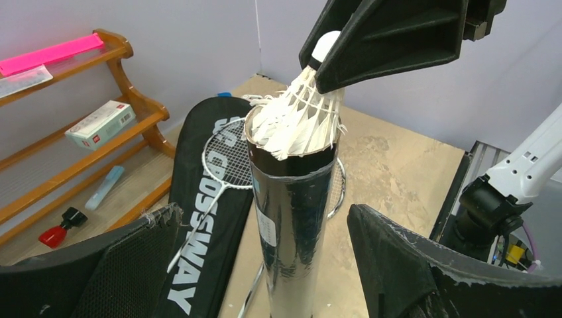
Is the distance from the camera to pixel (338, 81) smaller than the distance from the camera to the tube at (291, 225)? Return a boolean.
True
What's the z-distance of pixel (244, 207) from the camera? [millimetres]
612
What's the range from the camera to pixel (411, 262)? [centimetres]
8.5
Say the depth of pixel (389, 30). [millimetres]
152
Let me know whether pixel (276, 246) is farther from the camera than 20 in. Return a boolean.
False
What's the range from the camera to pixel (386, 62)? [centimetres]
16.8
